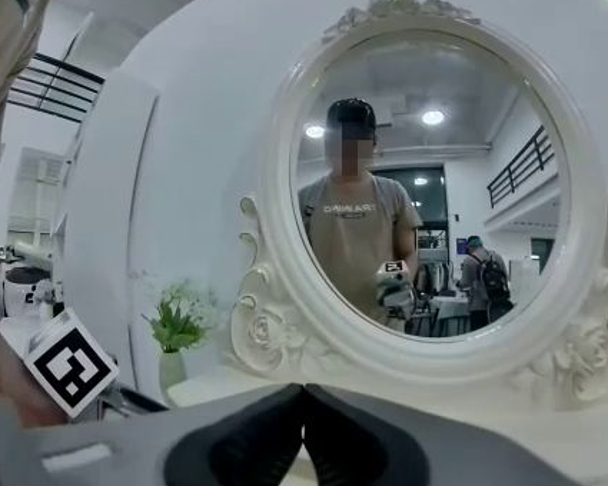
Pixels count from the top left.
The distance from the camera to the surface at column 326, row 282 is 32 cm.
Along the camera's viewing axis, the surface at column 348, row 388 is 27 cm out.
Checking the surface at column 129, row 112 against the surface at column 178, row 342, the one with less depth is the surface at column 178, row 342.
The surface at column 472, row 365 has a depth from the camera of 20 cm.
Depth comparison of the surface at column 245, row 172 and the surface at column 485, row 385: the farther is the surface at column 245, row 172.
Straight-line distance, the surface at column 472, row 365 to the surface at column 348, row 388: 18 cm.
